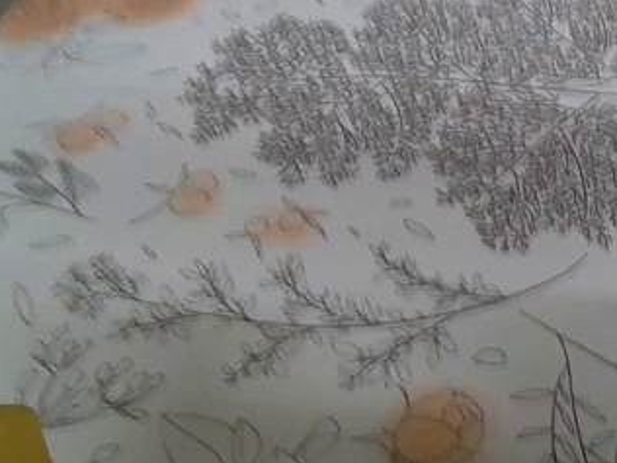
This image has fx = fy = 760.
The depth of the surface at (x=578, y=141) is 0.198 m.
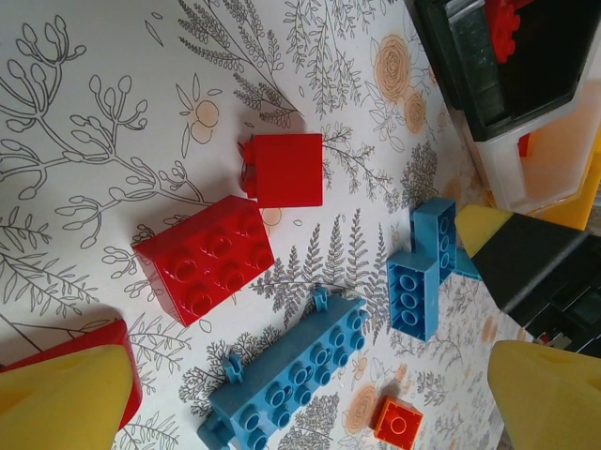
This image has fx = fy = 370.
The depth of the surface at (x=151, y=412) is 0.156 m.
